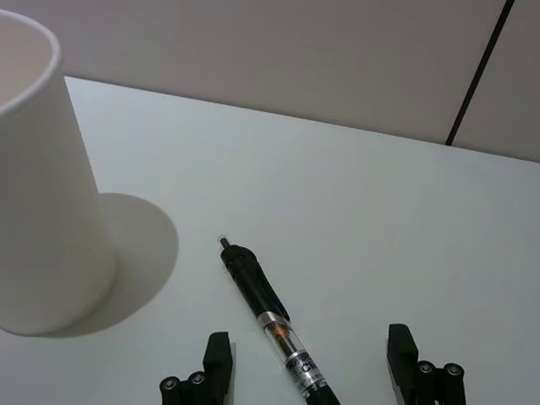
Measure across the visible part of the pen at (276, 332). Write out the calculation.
Physical size ~ 1.2 cm
Opposite edges: (268, 338), (290, 325)
Apparent size = sqrt((290 - 268)**2 + (338 - 325)**2) = 26 px
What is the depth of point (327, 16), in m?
0.242
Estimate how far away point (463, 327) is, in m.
0.207
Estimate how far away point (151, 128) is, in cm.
28.1
